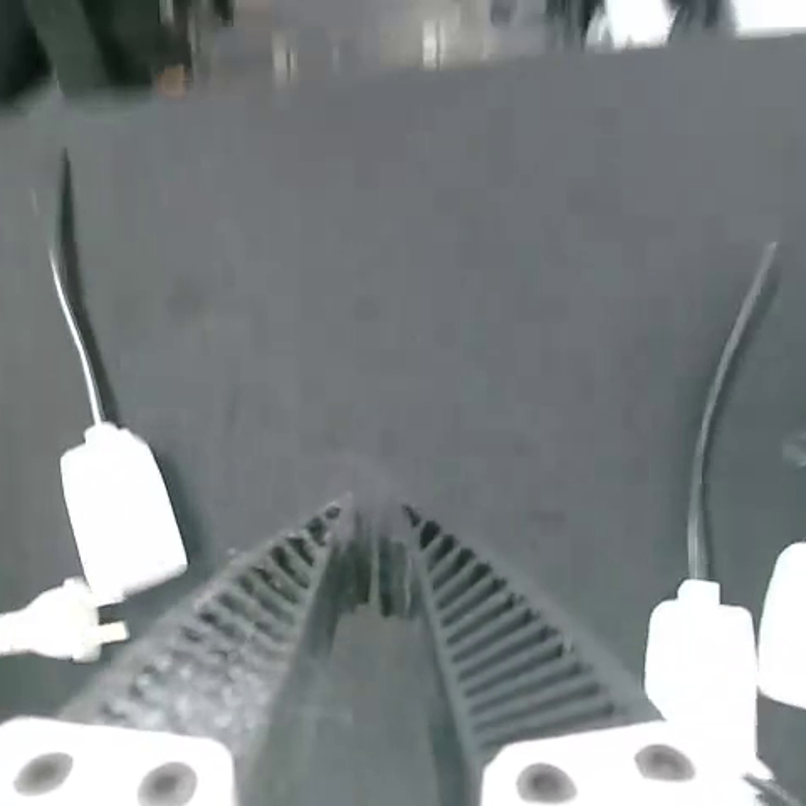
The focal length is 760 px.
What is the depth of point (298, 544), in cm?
11.3
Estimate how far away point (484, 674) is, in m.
0.09
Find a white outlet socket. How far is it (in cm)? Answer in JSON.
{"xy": [120, 512], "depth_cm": 28.3}
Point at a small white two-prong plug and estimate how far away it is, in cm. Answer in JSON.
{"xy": [52, 632], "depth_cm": 27.7}
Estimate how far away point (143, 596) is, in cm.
27.9
